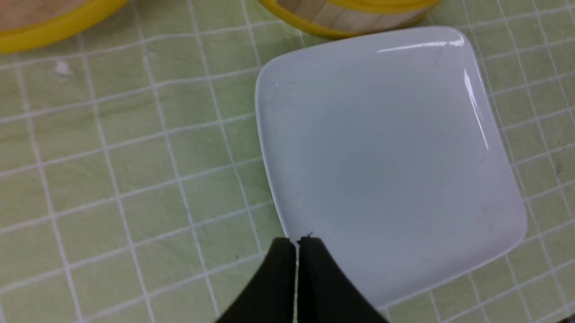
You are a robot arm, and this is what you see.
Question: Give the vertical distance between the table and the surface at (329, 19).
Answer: about 3.2 centimeters

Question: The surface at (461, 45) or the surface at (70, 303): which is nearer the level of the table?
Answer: the surface at (70, 303)

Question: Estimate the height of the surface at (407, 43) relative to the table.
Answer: about 1.5 centimeters

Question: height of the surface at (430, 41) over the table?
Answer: about 1.8 centimeters

